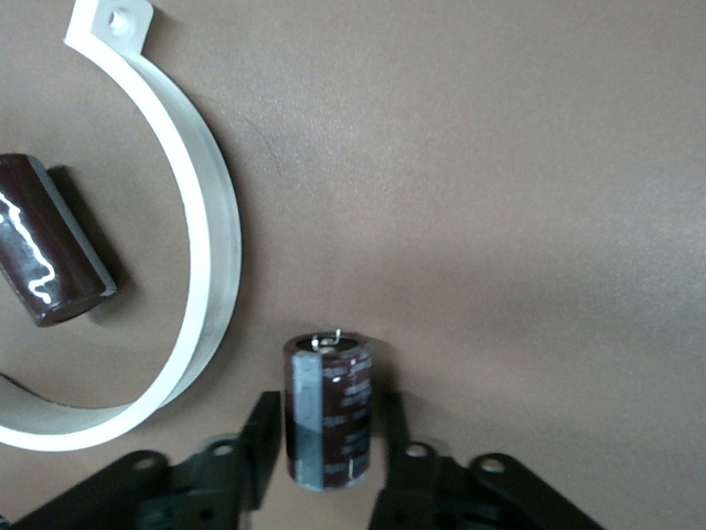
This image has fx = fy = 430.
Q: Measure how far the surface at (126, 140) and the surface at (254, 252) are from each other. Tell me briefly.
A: Straight line: 69mm.
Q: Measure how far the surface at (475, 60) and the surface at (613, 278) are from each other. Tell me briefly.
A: Straight line: 86mm.
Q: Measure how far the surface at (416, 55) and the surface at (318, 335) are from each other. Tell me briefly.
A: Straight line: 103mm.
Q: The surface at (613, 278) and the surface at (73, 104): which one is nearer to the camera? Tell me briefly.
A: That's the surface at (613, 278).
